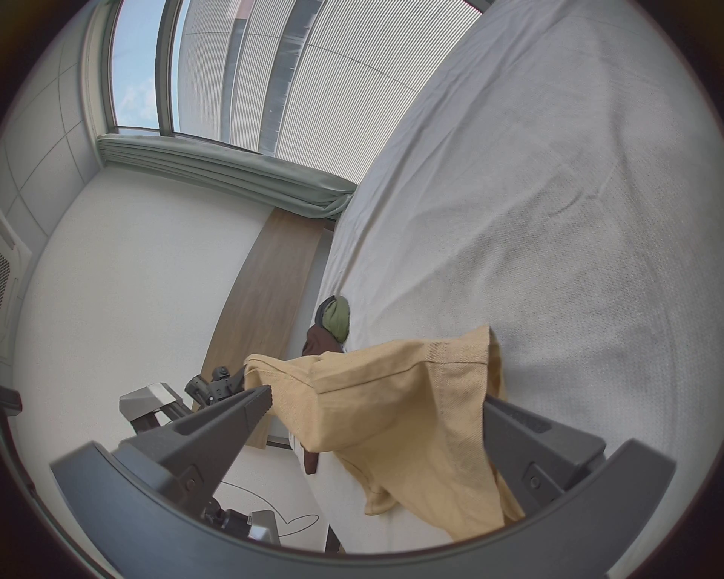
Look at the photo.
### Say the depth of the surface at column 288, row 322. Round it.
roughly 40in

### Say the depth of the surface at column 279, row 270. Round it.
roughly 44in

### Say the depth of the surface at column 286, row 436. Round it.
roughly 32in

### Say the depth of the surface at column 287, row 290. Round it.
roughly 43in

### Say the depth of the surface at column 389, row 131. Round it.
roughly 35in

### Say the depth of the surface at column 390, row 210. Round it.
roughly 18in

